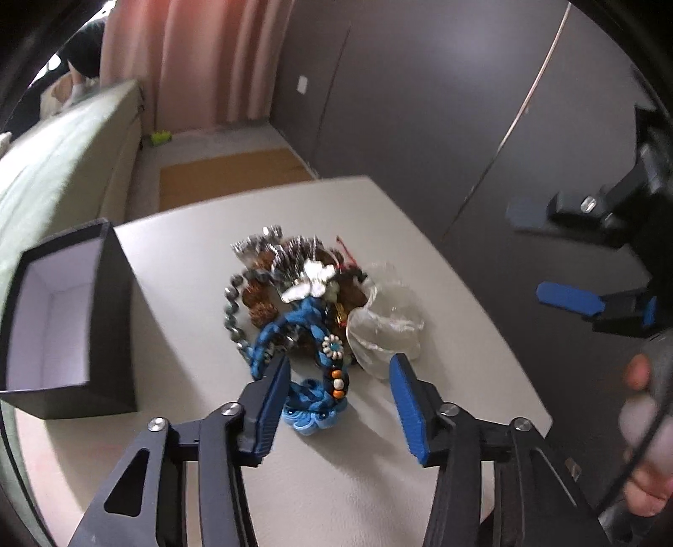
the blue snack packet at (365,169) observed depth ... blue snack packet not visible
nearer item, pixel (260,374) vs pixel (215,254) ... pixel (260,374)
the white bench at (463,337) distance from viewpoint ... 20.4 cm
